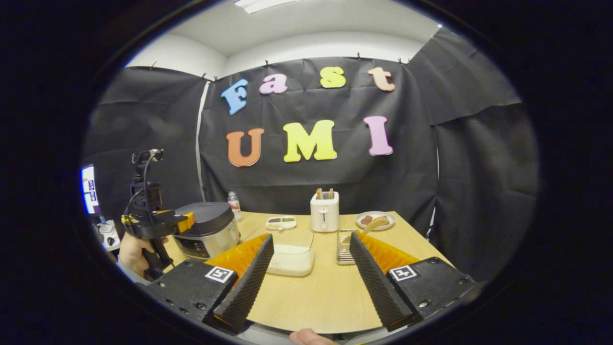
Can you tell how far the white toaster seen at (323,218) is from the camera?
65.1 centimetres

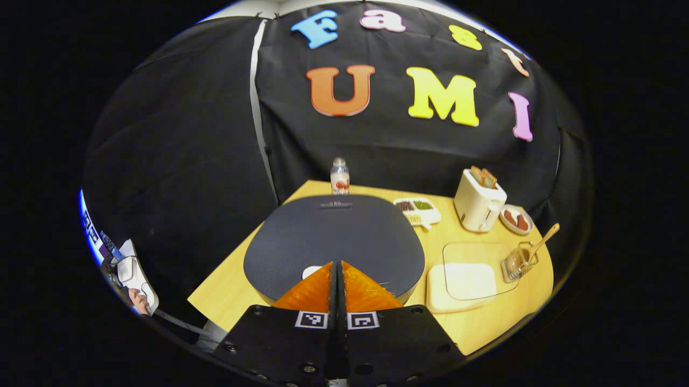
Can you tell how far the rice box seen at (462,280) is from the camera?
26.7 centimetres

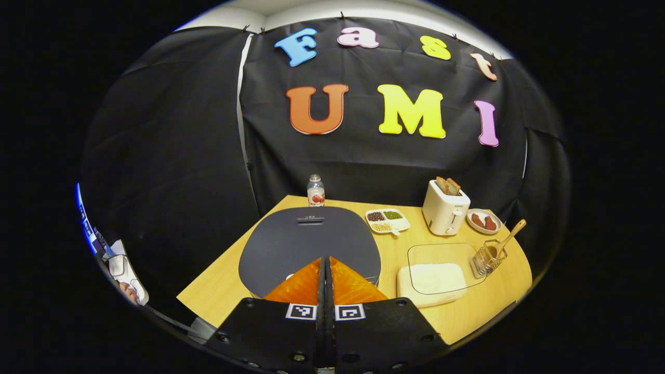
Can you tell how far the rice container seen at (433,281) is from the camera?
27.6 centimetres

